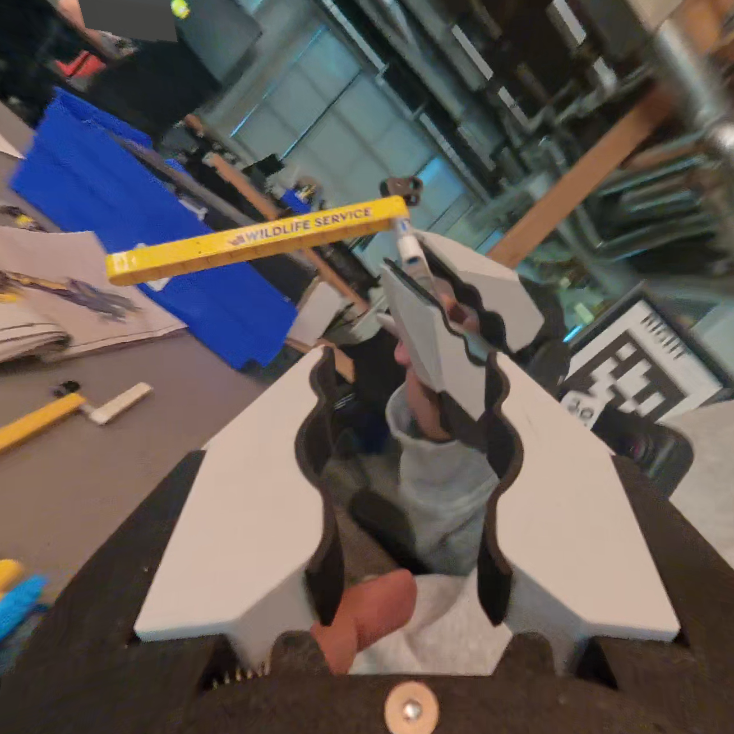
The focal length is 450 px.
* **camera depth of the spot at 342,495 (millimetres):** 607
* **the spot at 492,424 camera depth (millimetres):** 104
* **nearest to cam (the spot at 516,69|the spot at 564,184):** spot at 564,184
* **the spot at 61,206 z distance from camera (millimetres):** 489
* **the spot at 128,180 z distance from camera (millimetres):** 476
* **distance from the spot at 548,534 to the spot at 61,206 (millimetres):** 555
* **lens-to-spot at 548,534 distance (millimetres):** 71
